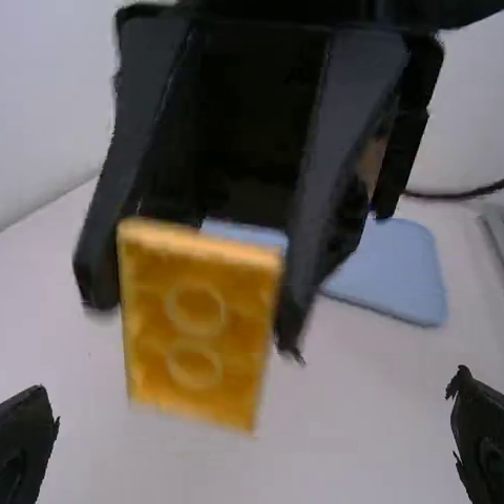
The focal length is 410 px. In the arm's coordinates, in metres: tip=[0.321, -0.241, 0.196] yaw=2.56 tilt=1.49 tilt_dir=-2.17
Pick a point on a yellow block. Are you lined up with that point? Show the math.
Yellow block: pixel (197, 331)
Where the gripper would land if it went straight down: (252, 404)
Error right in the picture ≈ -0.013 m
Error up in the picture ≈ -0.005 m (measured parallel to the ground, though from here the point appears above the landing spot)
Picture right, in the arm's axes = (cos(yaw), sin(yaw)) = (cos(2.56), sin(2.56)) = (-0.836, 0.549)
Picture up, in the arm's axes = (-sin(yaw), cos(yaw)) = (-0.549, -0.836)
Move = error right × picture right + error up × picture up = -0.013 × (-0.836, 0.549) + (-0.005) × (-0.549, -0.836) = (0.014, -0.003) m
New position = tip + move = (0.321, -0.241) + (0.014, -0.003) = (0.335, -0.244) m
Distance to move = √(0.014² + (-0.003)²) = 0.014 m
Lined up (within 0.02 m)? 0.014 < 0.02, so yes
